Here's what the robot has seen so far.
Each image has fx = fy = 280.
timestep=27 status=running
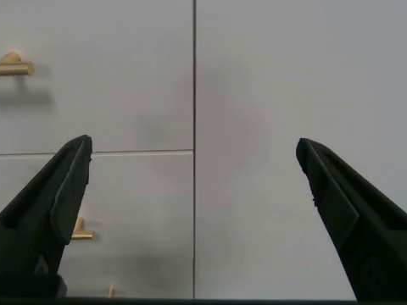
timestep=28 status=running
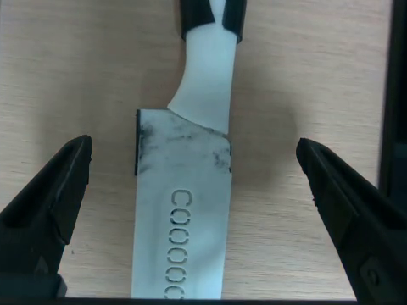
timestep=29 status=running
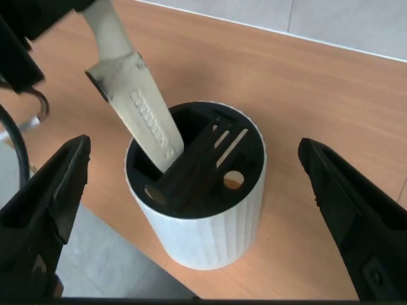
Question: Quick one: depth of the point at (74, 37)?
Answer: 0.827 metres

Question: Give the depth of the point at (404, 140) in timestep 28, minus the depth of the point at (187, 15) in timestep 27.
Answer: -0.073 metres

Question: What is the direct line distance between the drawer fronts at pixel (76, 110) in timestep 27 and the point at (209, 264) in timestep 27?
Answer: 0.399 metres

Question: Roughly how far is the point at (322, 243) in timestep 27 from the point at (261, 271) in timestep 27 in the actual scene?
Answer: 0.137 metres

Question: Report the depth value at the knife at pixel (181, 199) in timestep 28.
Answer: 0.129 metres

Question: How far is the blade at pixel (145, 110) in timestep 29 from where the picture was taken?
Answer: 0.240 metres

